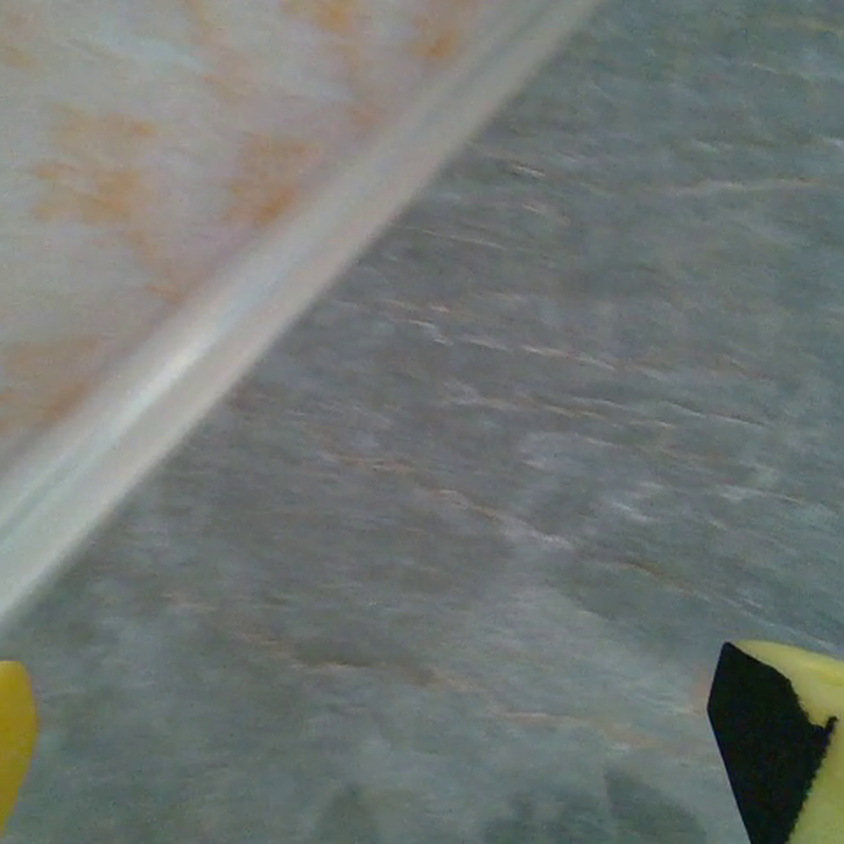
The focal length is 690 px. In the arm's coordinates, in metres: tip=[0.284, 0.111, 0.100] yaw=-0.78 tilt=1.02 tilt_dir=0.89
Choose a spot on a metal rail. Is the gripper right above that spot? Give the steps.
Metal rail: pixel (178, 389)
Going straight down, the gripper lands at: (435, 759)
Error right in the image ≈ -0.087 m
Error up in the image ≈ 0.125 m
Image right, in the arm's axes = (cos(yaw), sin(yaw)) = (cos(-0.78), sin(-0.78)) = (0.711, -0.703)
Image up, in the arm's axes = (-sin(yaw), cos(yaw)) = (0.703, 0.711)
Move = error right * image right + error up * image up = -0.087 * (0.711, -0.703) + 0.125 * (0.703, 0.711) = (0.026, 0.150) m
Target = tip + move = (0.284, 0.111) + (0.026, 0.150) = (0.310, 0.261) m
Distance to move = sqrt(0.026^2 + 0.150^2) = 0.152 m
Lined up (within 0.02 m)? 0.152 >= 0.02, so no
